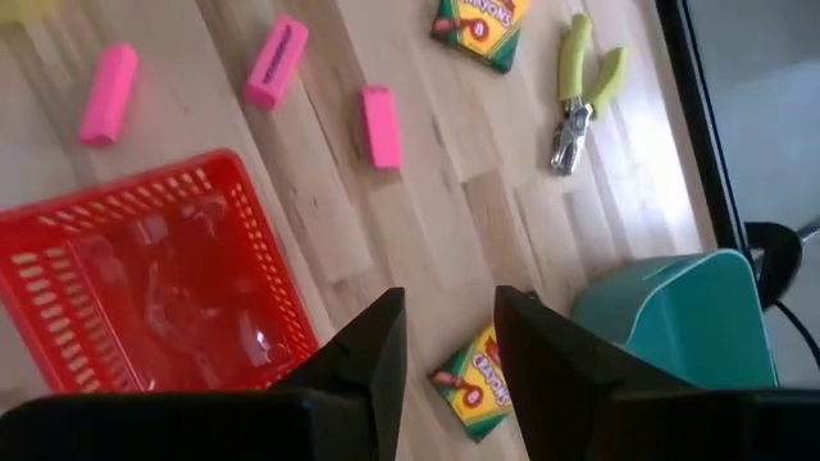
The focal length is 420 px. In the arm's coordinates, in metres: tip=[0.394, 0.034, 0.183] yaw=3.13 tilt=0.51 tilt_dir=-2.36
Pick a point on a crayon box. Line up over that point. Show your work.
Crayon box: pixel (477, 378)
Going straight down, the gripper lands at: (330, 257)
Offset right in the picture ≈ 0.115 m
Offset up in the picture ≈ -0.099 m
Picture right, in the arm's axes = (cos(yaw), sin(yaw)) = (cos(3.13), sin(3.13)) = (-1.000, 0.012)
Picture up, in the arm's axes = (-sin(yaw), cos(yaw)) = (-0.012, -1.000)
Move = offset right × picture right + offset up × picture up = 0.115 × (-1.000, 0.012) + (-0.099) × (-0.012, -1.000) = (-0.114, 0.100) m
New position = tip + move = (0.394, 0.034) + (-0.114, 0.100) = (0.280, 0.134) m
Distance to move = √((-0.114)² + 0.100²) = 0.152 m
Lined up already (within 0.02 m)? 0.152 ≥ 0.02, so no
